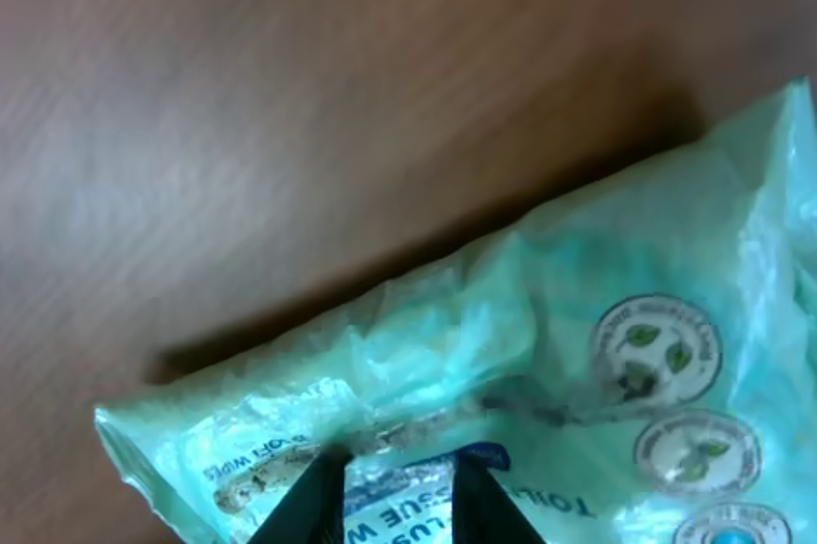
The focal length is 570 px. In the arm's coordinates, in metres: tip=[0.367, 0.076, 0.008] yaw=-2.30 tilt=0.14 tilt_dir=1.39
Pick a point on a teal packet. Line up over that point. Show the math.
Teal packet: at (630, 351)
Where the gripper would land: (397, 478)
Offset right in the picture ≈ 0.032 m
Offset up in the picture ≈ 0.029 m
Picture right, in the arm's axes = (cos(yaw), sin(yaw)) = (cos(-2.30), sin(-2.30)) = (-0.666, -0.746)
Picture up, in the arm's axes = (-sin(yaw), cos(yaw)) = (0.746, -0.666)
Move = offset right × picture right + offset up × picture up = 0.032 × (-0.666, -0.746) + 0.029 × (0.746, -0.666) = (0.000, -0.043) m
Target = tip + move = (0.367, 0.076) + (0.000, -0.043) = (0.367, 0.033) m
Distance to move = √(0.000² + (-0.043)²) = 0.043 m
Lined up already (within 0.02 m)? 0.043 ≥ 0.02, so no
